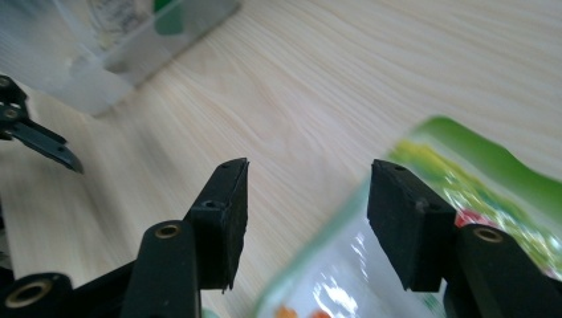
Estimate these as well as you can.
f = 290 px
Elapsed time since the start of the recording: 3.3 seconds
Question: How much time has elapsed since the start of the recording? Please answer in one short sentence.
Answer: The elapsed time is 3.3 seconds.

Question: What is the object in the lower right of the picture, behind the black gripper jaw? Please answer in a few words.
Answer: A plastic packet with green edging

Question: In this picture, how far from the camera is the point at (77, 212)?
Answer: The camera is separated from the point at (77, 212) by 25.7 cm.

Question: checking depth order, the point at (223, 151) or the point at (442, 170) nearer the camera?
Answer: In the depth comparison of the point at (223, 151) and the point at (442, 170), the closer one is the point at (442, 170).

Question: From where this photo was taken, how far away is the spot located at (131, 53)?
Answer: The camera sees the spot located at (131, 53) at a depth of 27.9 cm.

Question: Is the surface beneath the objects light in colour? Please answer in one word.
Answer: Yes

Question: The point at (350, 139) closer than 40 cm to the lens?
Answer: Yes.

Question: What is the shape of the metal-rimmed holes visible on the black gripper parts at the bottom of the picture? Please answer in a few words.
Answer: Round

